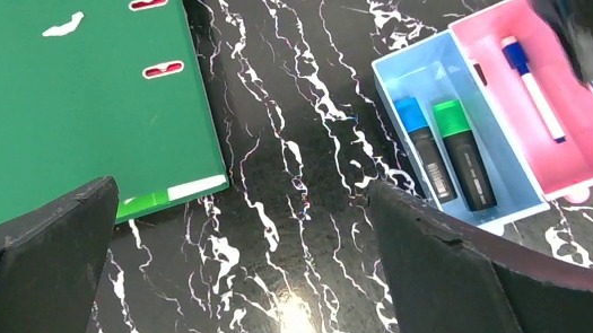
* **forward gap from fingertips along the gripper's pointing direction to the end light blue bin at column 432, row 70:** 10 inches.
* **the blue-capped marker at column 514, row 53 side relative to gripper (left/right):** Right.
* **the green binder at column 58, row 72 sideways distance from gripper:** Left 8 inches.
